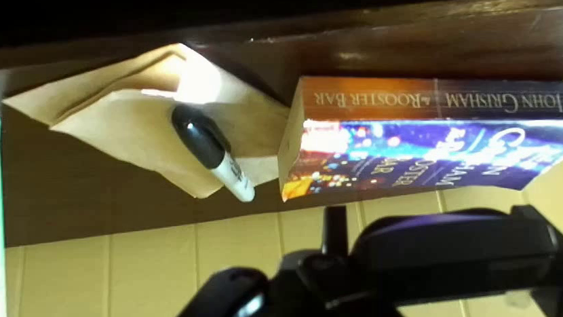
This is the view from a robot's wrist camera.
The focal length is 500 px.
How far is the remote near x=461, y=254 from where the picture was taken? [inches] 4.9 inches
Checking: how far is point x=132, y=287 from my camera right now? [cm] 49.0 centimetres
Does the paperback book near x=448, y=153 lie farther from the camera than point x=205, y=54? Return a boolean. True
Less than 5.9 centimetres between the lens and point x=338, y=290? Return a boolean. False
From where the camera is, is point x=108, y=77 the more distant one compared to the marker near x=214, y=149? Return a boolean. False
